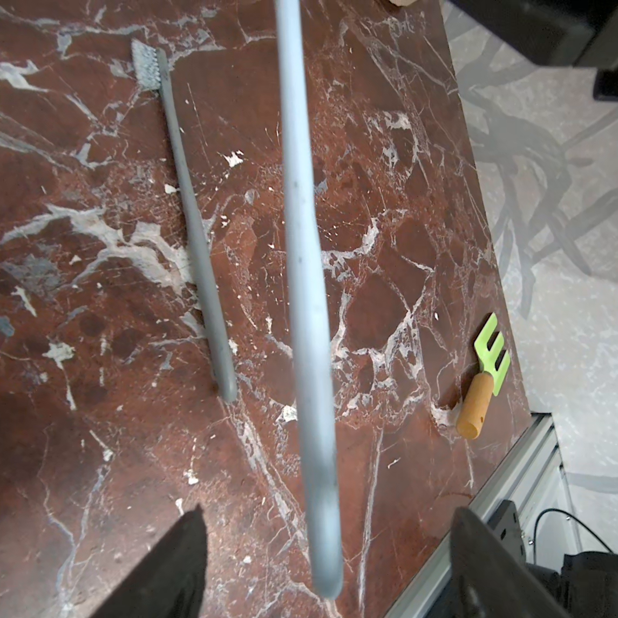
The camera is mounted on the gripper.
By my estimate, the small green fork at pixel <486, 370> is 42.5 centimetres from the camera.
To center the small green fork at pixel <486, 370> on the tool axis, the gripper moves 18.7 centimetres to the right and 15.1 centimetres down.
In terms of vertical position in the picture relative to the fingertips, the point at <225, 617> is further down.
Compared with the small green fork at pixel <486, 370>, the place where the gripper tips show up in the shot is lower.
